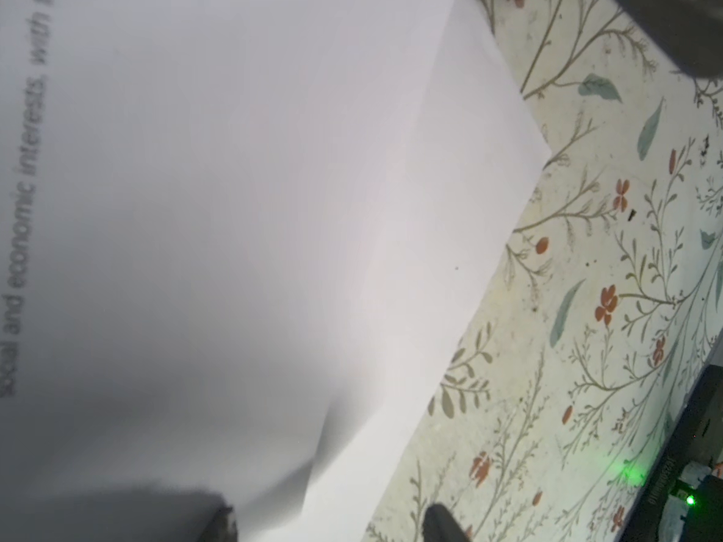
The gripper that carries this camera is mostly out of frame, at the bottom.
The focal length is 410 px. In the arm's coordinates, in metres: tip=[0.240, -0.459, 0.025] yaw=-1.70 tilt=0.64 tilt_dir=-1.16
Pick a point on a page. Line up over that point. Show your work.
Page: pixel (77, 138)
Spot straight below the gripper: (293, 497)
Offset right in the picture ≈ -0.041 m
Offset up in the picture ≈ 0.078 m
Picture right, in the arm's axes = (cos(yaw), sin(yaw)) = (cos(-1.70), sin(-1.70)) = (-0.129, -0.992)
Picture up, in the arm's axes = (-sin(yaw), cos(yaw)) = (0.992, -0.129)
Move = offset right × picture right + offset up × picture up = -0.041 × (-0.129, -0.992) + 0.078 × (0.992, -0.129) = (0.083, 0.031) m
New position = tip + move = (0.240, -0.459) + (0.083, 0.031) = (0.323, -0.428) m
Distance to move = √(0.083² + 0.031²) = 0.089 m
Lined up to begin with (within 0.02 m)? 0.089 ≥ 0.02, so no
